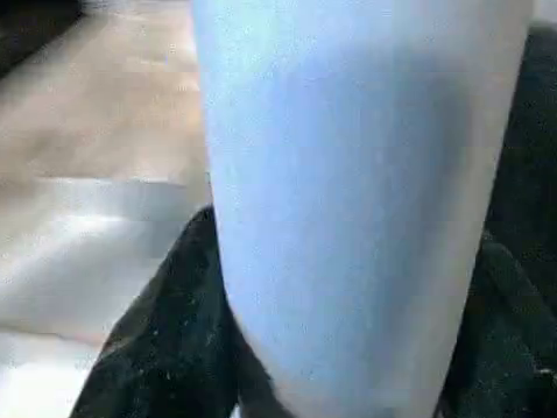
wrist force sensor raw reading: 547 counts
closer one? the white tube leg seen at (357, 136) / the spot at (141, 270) the white tube leg seen at (357, 136)
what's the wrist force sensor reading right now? it's reading 547 counts.
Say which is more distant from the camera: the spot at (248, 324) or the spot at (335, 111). That's the spot at (248, 324).
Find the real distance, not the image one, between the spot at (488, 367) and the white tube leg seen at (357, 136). 0.045 metres
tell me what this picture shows a blurry close-up of a big whitish-blue tapered shape in front of black gripper fingers, with a tan and white area off to the left.
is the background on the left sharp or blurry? blurry
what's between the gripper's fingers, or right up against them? a smooth, pale rounded object that narrows toward the bottom of the view.
